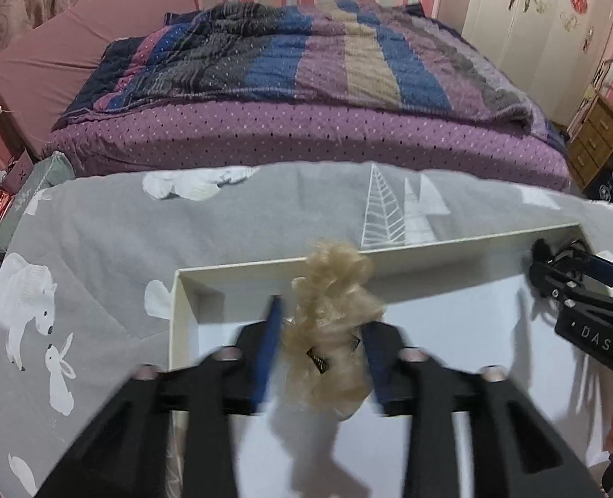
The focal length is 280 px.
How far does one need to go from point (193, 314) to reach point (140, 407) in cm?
9.9

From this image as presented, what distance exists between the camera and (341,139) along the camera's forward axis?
2.317 ft

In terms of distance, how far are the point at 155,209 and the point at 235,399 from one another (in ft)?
0.59

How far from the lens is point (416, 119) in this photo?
2.298 feet

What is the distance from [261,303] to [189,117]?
2.601ft

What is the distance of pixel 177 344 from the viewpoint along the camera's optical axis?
123mm

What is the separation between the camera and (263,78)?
28.62 inches

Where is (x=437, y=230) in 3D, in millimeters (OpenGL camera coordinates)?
(98, 13, -190)

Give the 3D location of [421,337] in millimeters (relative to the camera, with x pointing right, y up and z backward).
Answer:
(69, -55, -152)

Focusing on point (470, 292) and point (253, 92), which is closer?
point (470, 292)

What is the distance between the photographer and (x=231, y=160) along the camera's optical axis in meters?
0.78

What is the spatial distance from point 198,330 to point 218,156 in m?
0.72

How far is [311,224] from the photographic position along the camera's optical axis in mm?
193

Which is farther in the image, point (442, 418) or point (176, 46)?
point (176, 46)

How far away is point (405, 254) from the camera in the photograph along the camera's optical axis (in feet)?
0.49

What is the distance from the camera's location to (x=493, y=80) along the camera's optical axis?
808 mm

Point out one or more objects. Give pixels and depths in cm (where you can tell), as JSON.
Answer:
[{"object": "cream-blonde braided fabric hair tie", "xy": [335, 322]}, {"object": "shallow white rectangular cardboard tray", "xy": [176, 304], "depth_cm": 12.9}]

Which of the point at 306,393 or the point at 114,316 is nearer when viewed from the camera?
the point at 306,393
